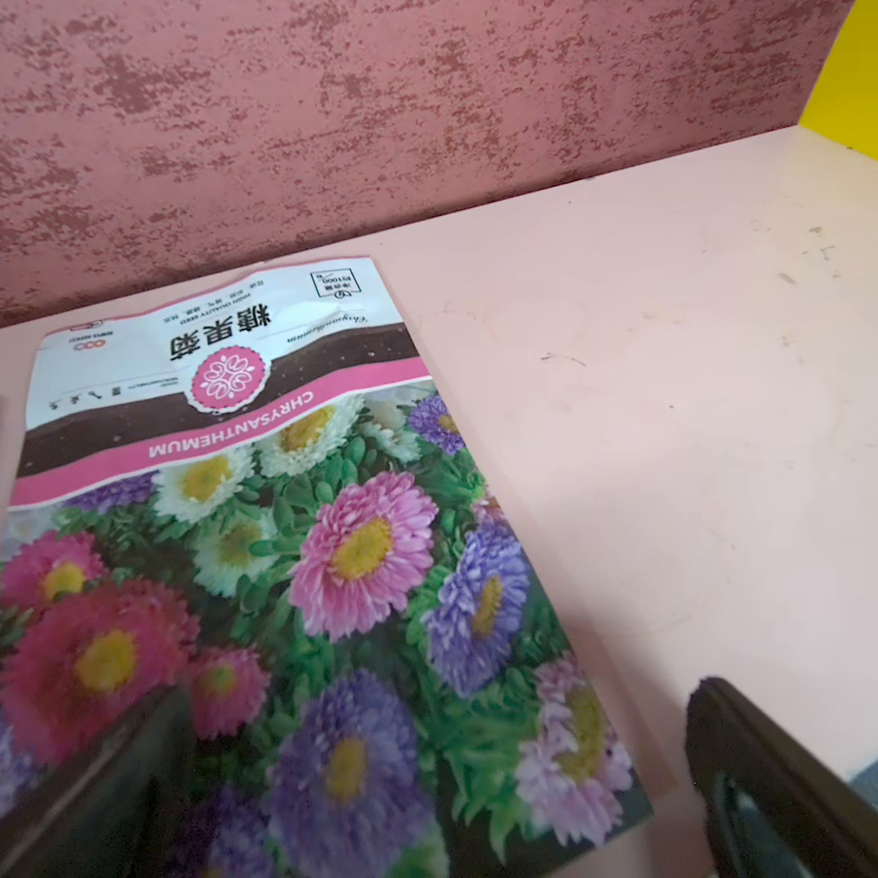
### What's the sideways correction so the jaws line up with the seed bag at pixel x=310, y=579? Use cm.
left 2.8

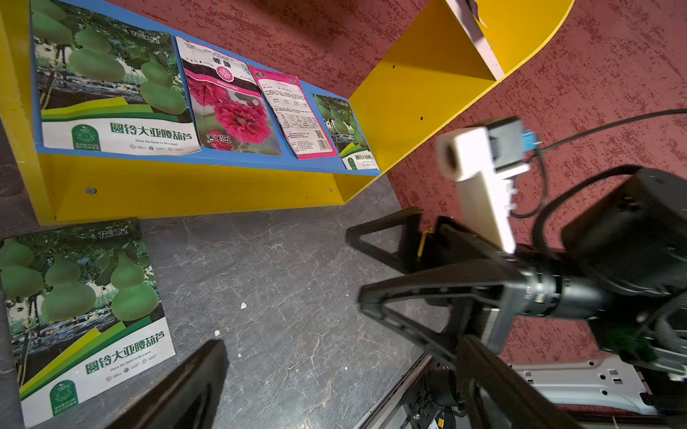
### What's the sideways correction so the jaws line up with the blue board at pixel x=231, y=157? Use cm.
left 13.5

